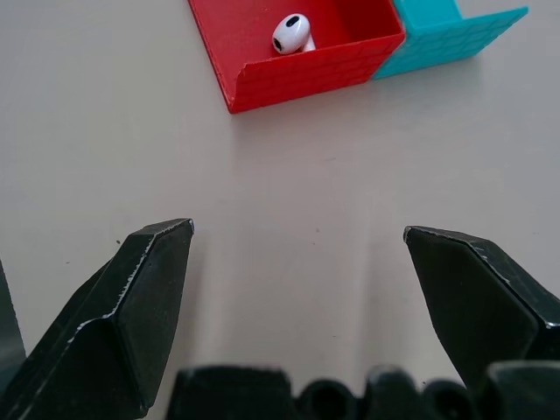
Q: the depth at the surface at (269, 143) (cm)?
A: About 14.8 cm
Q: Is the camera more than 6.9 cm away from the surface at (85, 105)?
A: Yes
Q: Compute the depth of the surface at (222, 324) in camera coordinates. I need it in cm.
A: About 12.7 cm
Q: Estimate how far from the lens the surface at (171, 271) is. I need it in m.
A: About 0.083 m
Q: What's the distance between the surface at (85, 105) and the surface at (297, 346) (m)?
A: About 0.124 m
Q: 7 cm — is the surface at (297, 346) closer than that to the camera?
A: No
